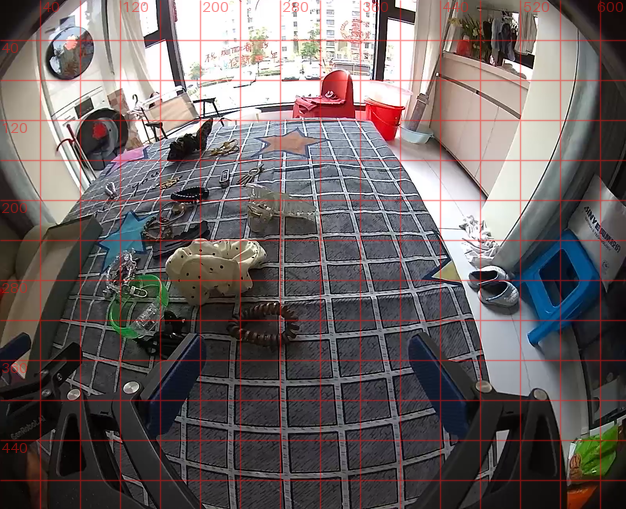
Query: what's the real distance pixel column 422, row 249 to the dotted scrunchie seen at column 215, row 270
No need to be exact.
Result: 9 inches
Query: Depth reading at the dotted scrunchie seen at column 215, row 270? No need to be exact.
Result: 7 inches
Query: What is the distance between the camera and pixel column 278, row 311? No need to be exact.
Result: 8 inches
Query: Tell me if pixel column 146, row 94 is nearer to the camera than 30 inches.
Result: no
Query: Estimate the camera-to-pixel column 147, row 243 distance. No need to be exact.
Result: 11 inches
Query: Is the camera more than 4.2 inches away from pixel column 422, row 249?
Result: yes
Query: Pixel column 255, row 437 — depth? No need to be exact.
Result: 6 inches
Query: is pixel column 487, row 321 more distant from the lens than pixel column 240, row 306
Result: yes
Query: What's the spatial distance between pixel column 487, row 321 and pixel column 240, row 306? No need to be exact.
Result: 39 inches
